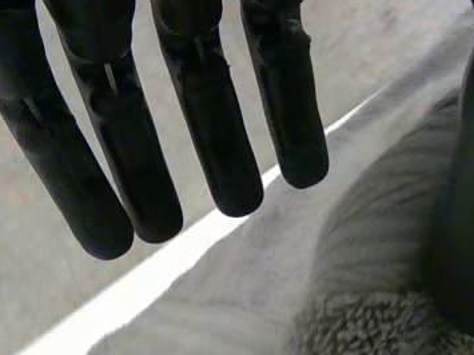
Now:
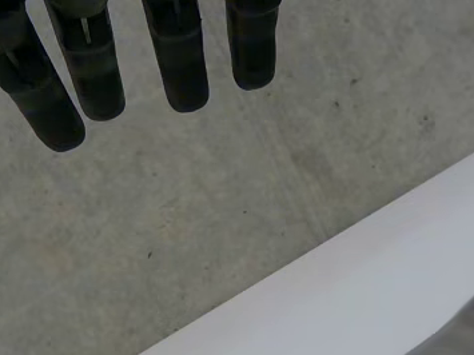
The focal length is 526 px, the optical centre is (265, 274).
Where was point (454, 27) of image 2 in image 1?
out of view
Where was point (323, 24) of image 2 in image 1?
out of view
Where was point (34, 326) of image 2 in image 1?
[2, 261]
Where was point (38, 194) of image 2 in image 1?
out of view
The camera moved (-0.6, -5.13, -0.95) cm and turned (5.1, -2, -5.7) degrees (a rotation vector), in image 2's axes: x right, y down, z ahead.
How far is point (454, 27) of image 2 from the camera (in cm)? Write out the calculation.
Same point in image 1: out of view, so can't triangulate
Depth ≈ 72.5 cm
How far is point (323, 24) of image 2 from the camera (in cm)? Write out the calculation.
Same point in image 1: out of view, so can't triangulate
Depth ≈ 67.0 cm
